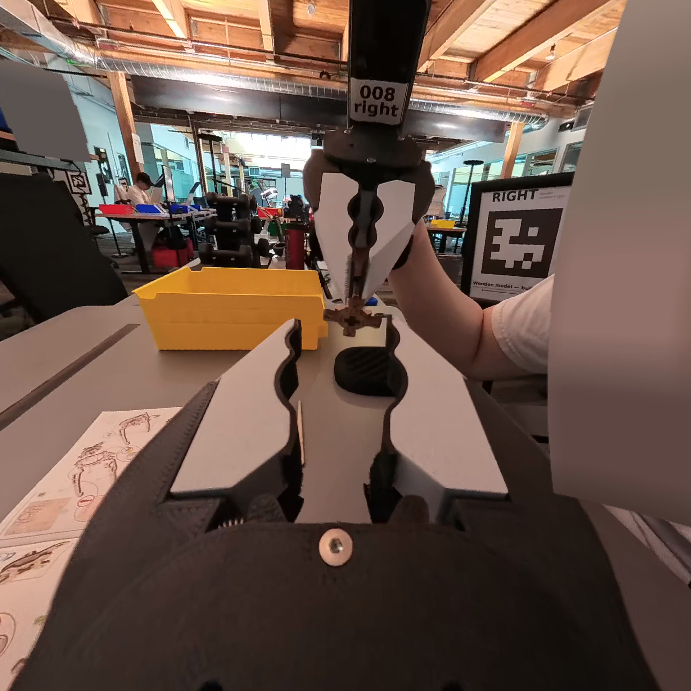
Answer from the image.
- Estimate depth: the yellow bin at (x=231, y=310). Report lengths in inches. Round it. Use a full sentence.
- In camera coordinates, the yellow bin at (x=231, y=310) has a depth of 18 in.
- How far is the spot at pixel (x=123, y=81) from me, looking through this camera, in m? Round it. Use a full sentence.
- The range from the camera to the spot at pixel (x=123, y=81) is 4.65 m.
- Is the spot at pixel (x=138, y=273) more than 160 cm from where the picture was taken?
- Yes
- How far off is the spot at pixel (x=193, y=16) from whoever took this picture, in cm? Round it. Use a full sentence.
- The z-distance from the camera to the spot at pixel (x=193, y=16) is 421 cm.
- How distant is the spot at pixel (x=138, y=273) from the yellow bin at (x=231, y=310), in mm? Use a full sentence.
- The actual distance between the yellow bin at (x=231, y=310) and the spot at pixel (x=138, y=273) is close to 4410 mm.
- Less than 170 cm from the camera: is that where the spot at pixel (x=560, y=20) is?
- No
